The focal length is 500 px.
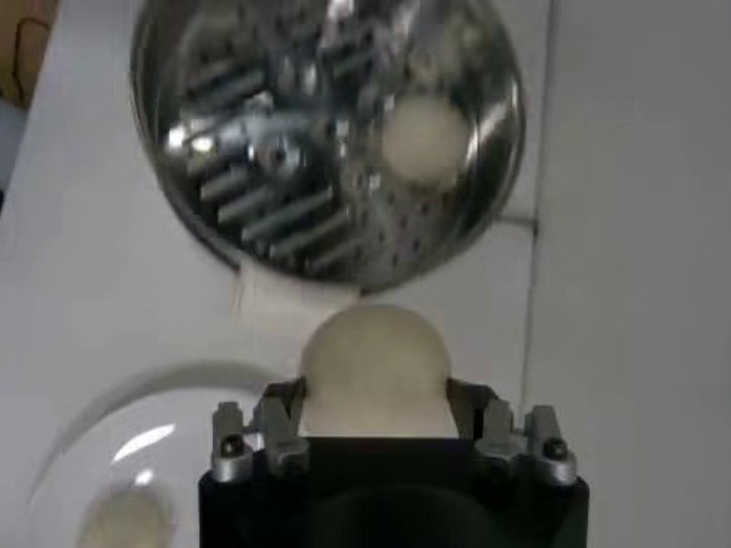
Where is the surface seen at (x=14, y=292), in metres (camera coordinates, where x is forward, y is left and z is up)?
(0.471, 0.344, -0.018)

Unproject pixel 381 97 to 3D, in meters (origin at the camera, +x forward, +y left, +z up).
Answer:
(0.441, -0.014, 0.157)

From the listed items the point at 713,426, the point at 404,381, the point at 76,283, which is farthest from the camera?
the point at 76,283

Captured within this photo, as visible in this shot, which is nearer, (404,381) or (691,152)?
(404,381)

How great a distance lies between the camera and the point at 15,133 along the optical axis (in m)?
0.999

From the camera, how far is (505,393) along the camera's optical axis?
1.925ft

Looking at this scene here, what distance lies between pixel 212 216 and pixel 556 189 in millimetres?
431

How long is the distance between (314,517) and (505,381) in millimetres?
501

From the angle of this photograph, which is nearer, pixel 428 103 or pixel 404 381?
pixel 404 381

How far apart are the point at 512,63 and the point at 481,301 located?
0.289m

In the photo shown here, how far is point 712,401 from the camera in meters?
0.369

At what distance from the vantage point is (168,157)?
1.260 ft

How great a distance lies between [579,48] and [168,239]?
1.804 ft

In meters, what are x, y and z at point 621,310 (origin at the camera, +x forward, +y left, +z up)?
(0.475, -0.245, -0.035)

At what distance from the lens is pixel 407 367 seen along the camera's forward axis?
22.9 cm

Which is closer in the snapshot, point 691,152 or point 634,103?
point 691,152

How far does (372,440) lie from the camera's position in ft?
0.538

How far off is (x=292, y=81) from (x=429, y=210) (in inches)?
6.36

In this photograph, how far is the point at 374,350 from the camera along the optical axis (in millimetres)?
230

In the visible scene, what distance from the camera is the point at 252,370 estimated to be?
51.7 centimetres

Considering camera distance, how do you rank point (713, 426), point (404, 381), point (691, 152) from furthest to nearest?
point (691, 152) → point (713, 426) → point (404, 381)

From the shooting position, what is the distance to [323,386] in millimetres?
227

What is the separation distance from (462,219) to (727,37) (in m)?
0.272
